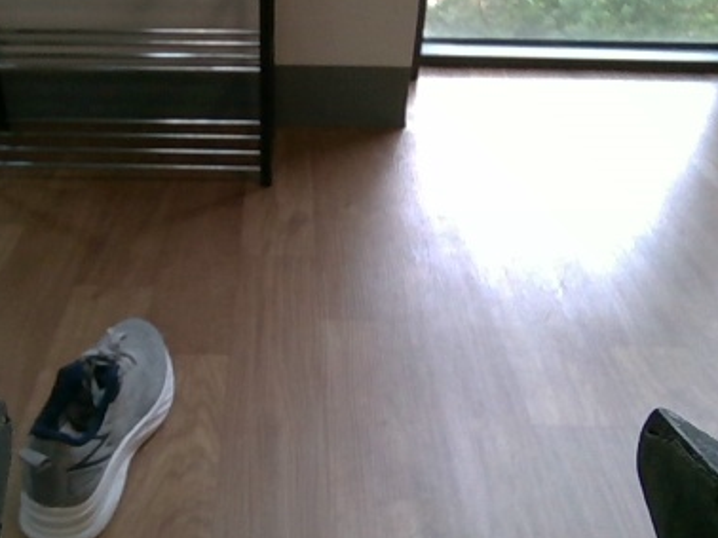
Is point (282,314) further back in the scene than point (329,189)?

No.

For the log: distance between point (173,219) and point (462,113)?

Approx. 656 mm.

please estimate depth for point (173,219)

Approx. 1066 mm.

So how much further back is point (342,230) than point (663,384), then?

Approx. 210 mm.

What's the range from the camera to point (462,113)?

Approx. 1475 mm.

Judging from the image, how far is point (388,386) from point (663,384)?

Approx. 302 mm.

I'd like the distance from the camera to point (388,386).

Approx. 823 mm.

